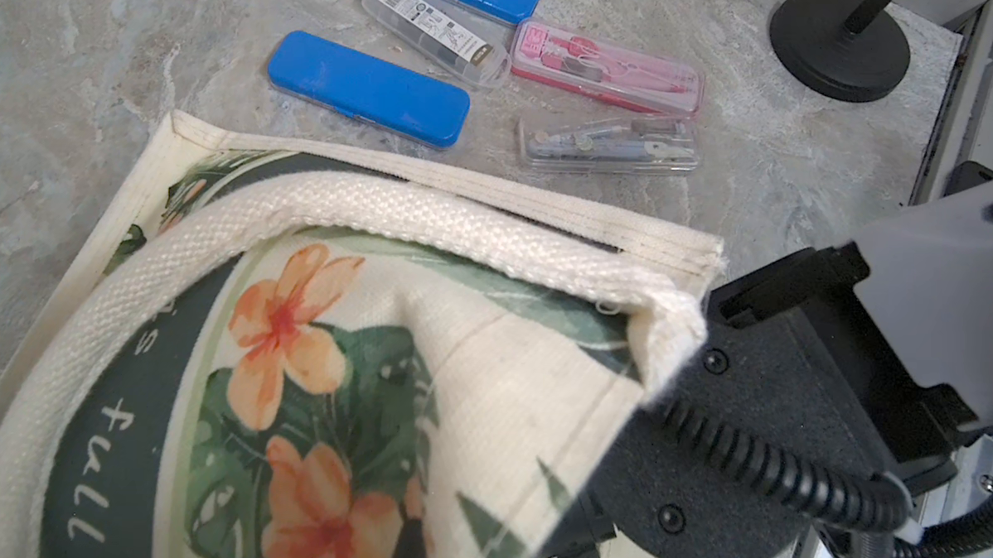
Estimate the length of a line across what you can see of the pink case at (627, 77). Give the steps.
Real size: about 15.6 cm
Endpoints: (514, 44), (700, 99)
Size in the image = sqrt((700 - 514)^2 + (99 - 44)^2) = 194 px
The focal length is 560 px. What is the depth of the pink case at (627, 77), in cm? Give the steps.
Depth = focal length * real size / size in the image = 560 * 15.6 / 194 = 45.0 cm
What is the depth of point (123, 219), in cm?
38.2
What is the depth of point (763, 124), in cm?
45.9
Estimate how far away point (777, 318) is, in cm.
14.3
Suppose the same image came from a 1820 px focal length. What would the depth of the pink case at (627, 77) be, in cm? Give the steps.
Depth = focal length * real size / size in the image = 1820 * 15.6 / 194 = 146.4 cm
